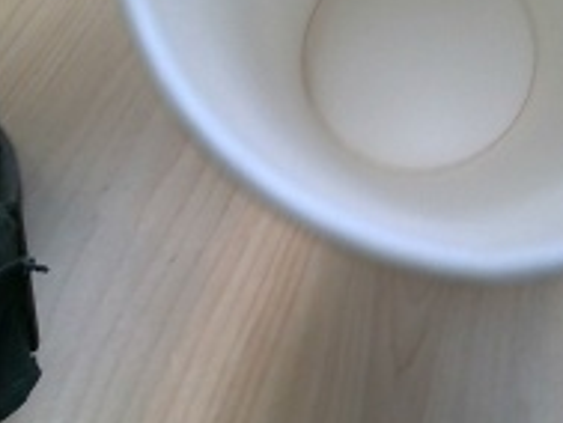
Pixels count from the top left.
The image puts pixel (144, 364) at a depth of 22.2cm.
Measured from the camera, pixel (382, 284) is 26.1cm away.
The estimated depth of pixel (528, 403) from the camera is 24.5cm.
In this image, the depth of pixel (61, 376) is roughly 21.4cm.
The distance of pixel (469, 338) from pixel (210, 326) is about 10.3cm.
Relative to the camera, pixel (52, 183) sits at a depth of 25.6cm.
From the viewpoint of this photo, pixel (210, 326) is 23.6cm away.
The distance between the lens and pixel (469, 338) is 25.6cm.
